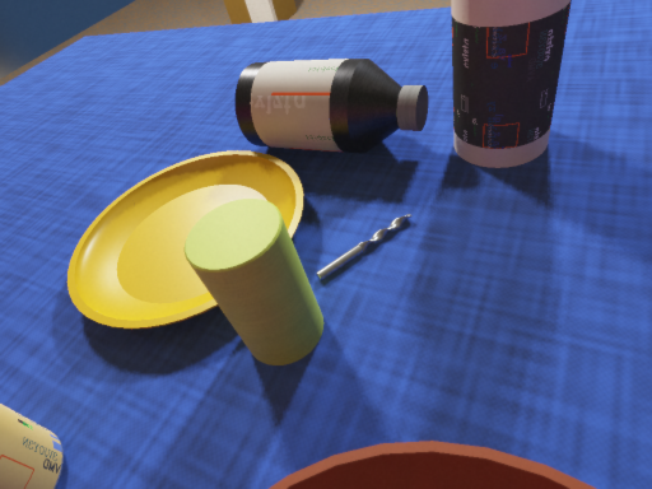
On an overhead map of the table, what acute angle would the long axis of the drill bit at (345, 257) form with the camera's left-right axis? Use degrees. 34
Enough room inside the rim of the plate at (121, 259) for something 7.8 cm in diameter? yep
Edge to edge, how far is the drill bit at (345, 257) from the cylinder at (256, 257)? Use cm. 1.4
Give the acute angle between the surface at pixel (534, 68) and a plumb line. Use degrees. 0
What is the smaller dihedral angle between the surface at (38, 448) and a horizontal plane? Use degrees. 90
